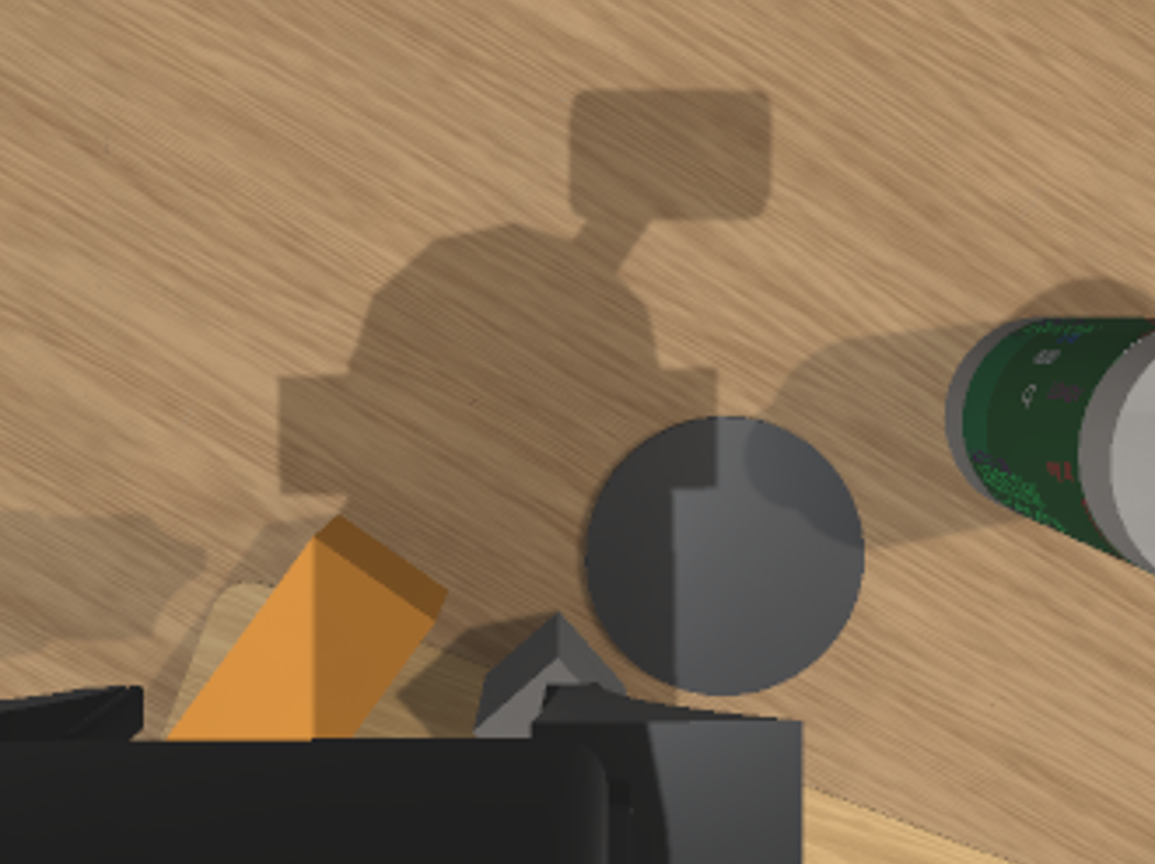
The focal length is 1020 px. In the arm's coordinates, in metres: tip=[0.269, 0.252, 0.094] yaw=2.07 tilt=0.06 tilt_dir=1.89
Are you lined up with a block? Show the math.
Block: at (320, 645)
Going straight down, the gripper lands at: (459, 500)
Offset right in the picture ≈ -0.035 m
Offset up in the picture ≈ -0.033 m
Picture right, in the arm's axes = (cos(yaw), sin(yaw)) = (cos(2.07), sin(2.07)) = (-0.479, 0.878)
Picture up, in the arm's axes = (-sin(yaw), cos(yaw)) = (-0.878, -0.479)
Move = offset right * picture right + offset up * picture up = -0.035 * (-0.479, 0.878) + (-0.033) * (-0.878, -0.479) = (0.046, -0.015) m
New position = tip + move = (0.269, 0.252) + (0.046, -0.015) = (0.315, 0.237) m
Distance to move = sqrt(0.046^2 + (-0.015)^2) = 0.048 m
Lined up (within 0.02 m)? 0.048 >= 0.02, so no
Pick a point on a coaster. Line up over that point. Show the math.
Coaster: at (726, 554)
Going straight down, the gripper lands at: (459, 500)
Offset right in the picture ≈ 0.083 m
Offset up in the picture ≈ -0.018 m
Picture right, in the arm's axes = (cos(yaw), sin(yaw)) = (cos(2.07), sin(2.07)) = (-0.479, 0.878)
Picture up, in the arm's axes = (-sin(yaw), cos(yaw)) = (-0.878, -0.479)
Move = offset right * picture right + offset up * picture up = 0.083 * (-0.479, 0.878) + (-0.018) * (-0.878, -0.479) = (-0.024, 0.081) m
New position = tip + move = (0.269, 0.252) + (-0.024, 0.081) = (0.245, 0.333) m
Distance to move = sqrt((-0.024)^2 + 0.081^2) = 0.084 m
Lined up before moving (within 0.02 m)? 0.084 >= 0.02, so no
